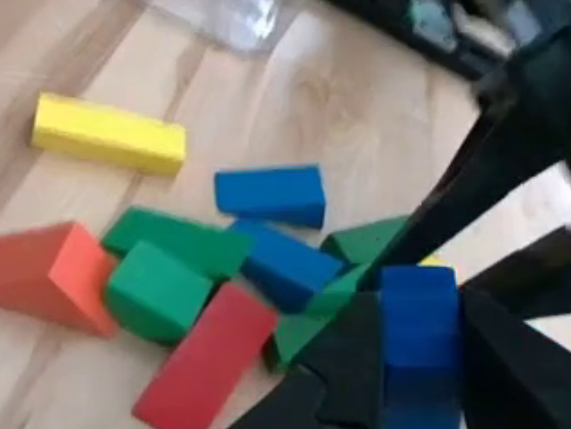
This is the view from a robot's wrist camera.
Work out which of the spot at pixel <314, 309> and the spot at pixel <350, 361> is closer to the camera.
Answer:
the spot at pixel <350, 361>
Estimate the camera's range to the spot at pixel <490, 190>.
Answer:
about 0.160 m
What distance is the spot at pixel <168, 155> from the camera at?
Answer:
about 0.319 m
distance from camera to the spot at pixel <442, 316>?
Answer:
about 0.094 m
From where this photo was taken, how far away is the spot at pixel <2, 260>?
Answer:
about 0.249 m
